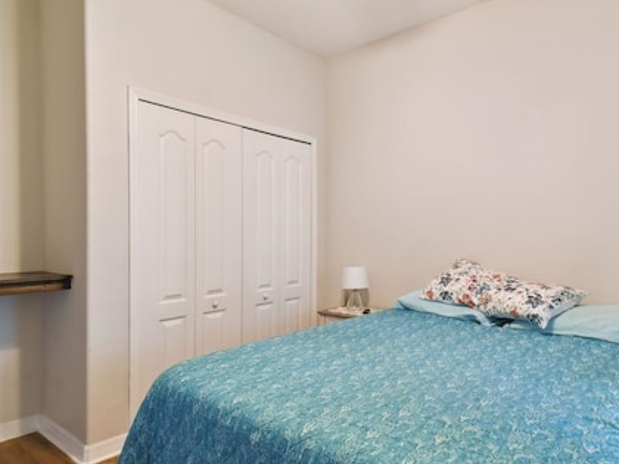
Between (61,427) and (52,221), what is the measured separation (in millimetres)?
1211

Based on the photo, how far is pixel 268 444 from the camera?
112 cm

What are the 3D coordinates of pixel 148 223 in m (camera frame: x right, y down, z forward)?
(-0.94, -0.05, 2.57)

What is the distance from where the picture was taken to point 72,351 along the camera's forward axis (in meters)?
2.45

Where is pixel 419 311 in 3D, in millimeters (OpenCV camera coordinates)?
(704, 506, 2589)

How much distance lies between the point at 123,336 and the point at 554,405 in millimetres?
2193

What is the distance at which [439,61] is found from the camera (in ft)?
9.72

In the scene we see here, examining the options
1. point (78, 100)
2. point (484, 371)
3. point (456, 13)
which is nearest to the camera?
point (484, 371)

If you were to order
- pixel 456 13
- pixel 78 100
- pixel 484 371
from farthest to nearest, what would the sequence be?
pixel 456 13
pixel 78 100
pixel 484 371

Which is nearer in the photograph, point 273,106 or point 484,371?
point 484,371

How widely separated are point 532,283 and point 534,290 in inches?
6.4

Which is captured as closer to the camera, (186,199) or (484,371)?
(484,371)

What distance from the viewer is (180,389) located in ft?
4.78

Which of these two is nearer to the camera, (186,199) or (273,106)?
(186,199)

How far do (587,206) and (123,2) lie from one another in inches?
114

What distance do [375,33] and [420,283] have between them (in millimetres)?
1951

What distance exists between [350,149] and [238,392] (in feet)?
8.50

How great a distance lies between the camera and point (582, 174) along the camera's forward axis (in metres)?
2.30

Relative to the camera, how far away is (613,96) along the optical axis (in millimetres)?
2200

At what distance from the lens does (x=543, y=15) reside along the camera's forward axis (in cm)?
249

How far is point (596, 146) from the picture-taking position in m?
2.26

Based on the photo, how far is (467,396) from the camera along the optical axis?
1.25 m

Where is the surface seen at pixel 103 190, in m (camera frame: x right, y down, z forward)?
(-1.10, -0.22, 2.40)
